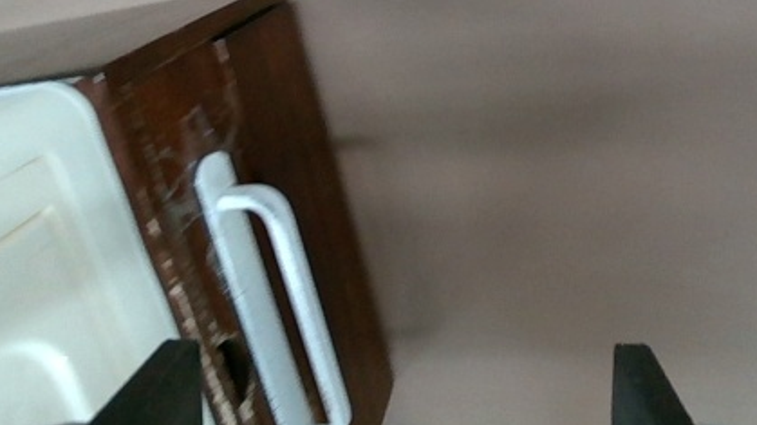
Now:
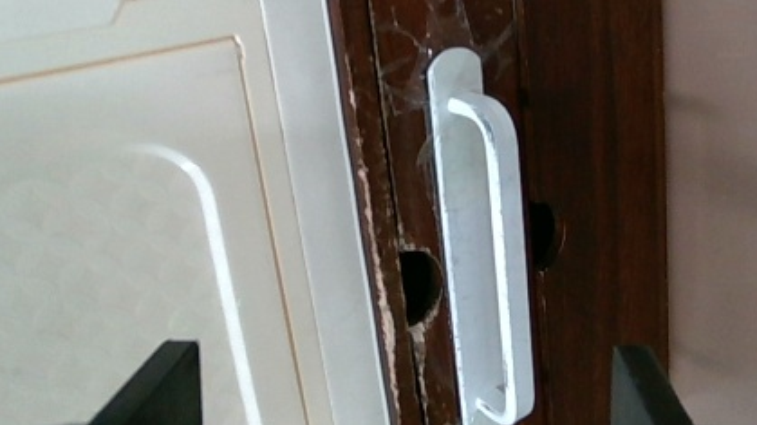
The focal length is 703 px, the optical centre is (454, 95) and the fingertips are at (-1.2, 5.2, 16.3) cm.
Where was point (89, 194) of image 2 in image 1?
out of view
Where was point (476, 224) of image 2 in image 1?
[264, 294]
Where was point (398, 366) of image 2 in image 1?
out of view
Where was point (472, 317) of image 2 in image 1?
[279, 374]
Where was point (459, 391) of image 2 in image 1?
out of view
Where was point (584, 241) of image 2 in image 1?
[320, 276]
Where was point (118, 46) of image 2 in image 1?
out of view
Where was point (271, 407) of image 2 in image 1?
out of view
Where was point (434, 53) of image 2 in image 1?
[196, 164]
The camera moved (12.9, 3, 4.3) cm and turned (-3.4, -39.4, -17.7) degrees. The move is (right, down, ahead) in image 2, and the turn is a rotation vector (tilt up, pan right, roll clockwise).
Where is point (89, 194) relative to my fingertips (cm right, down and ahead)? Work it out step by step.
Same point in image 1: out of view, so can't triangulate
Depth by eye ~ 24.9 cm
Right of the camera = (x - centre x) * depth / focal length = (89 - 454) * 24.9 / 703 = -12.9 cm
Down from the camera = (y - centre y) * depth / focal length = (194 - 95) * 24.9 / 703 = 3.5 cm
Offset = (right, down, depth) - fingertips = (-12.9, 3.5, 24.9) - (-1.2, 5.2, 16.3) = (-11.7, -1.7, 8.6) cm
Between the fingers? no
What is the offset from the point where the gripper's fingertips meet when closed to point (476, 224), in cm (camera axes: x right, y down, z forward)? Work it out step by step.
Same point in image 1: (264, 294)
Lens distortion: small
With the camera's turn undone = (264, 294) rotated by (3.4, 39.4, 17.7) degrees = (713, 264)
Shift in x = 713 - 476 = 237 px
Pixels from centre = 713 - 454 = 259 px
Depth = (focal length * move right - pixels from centre * move ahead) / shift = (703 * 12.9 - 259 * 4.3) / 237 = (9068.7 - 1113.7) / 237 = 7955 / 237 = 33.6 cm
Right of the camera = (x - centre x) * depth / focal length = (476 - 454) * 33.6 / 703 = 1.1 cm
Down from the camera = (y - centre y) * depth / focal length = (224 - 95) * 33.6 / 703 = 6.2 cm
Offset = (right, down, depth) - fingertips = (1.1, 6.2, 33.6) - (-1.2, 5.2, 16.3) = (2.3, 1.0, 17.3) cm
Between the fingers? no
